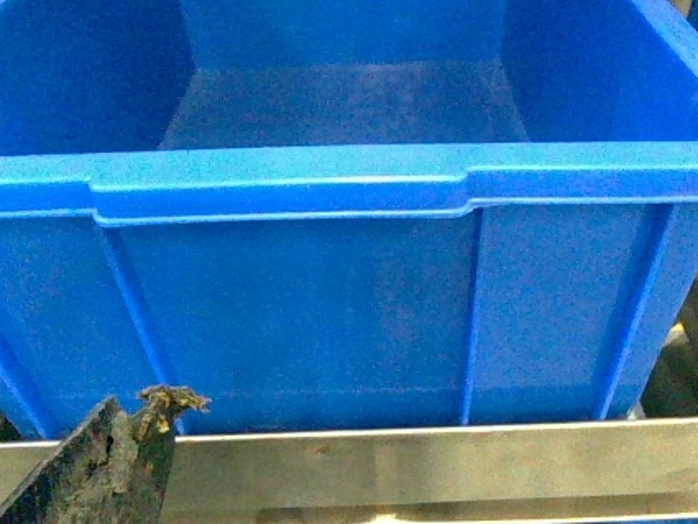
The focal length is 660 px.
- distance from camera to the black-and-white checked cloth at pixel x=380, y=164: Not in the image.
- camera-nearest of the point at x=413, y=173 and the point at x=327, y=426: The point at x=413, y=173.
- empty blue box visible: YES.
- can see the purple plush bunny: NO.
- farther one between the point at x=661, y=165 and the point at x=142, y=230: The point at x=142, y=230.
